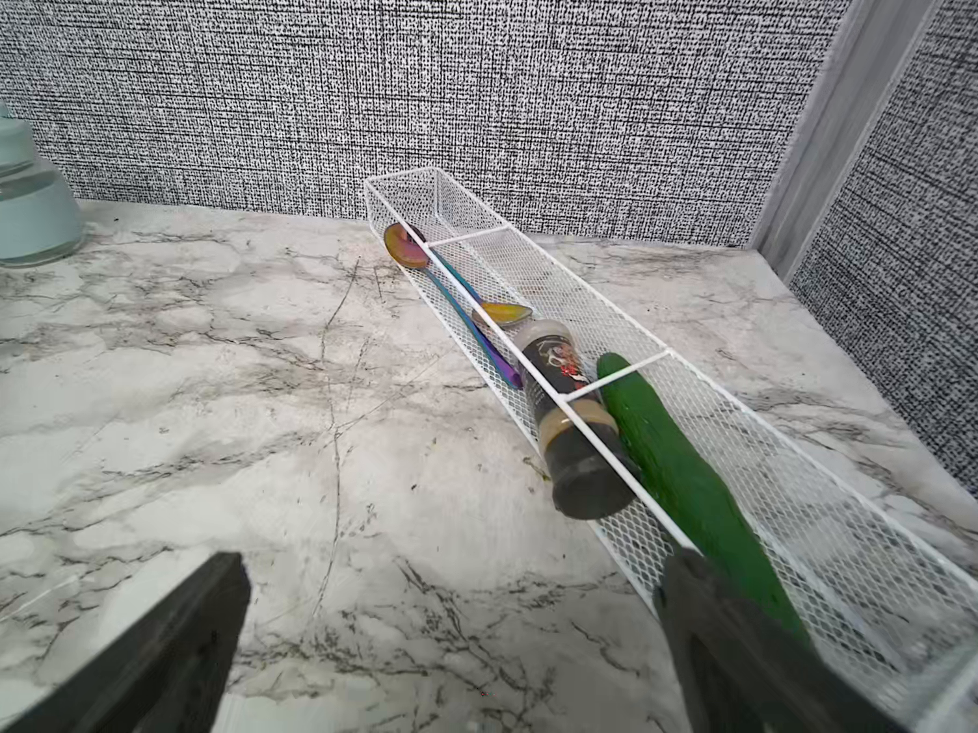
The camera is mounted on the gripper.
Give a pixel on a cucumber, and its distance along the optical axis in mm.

<676, 459>, 206 mm

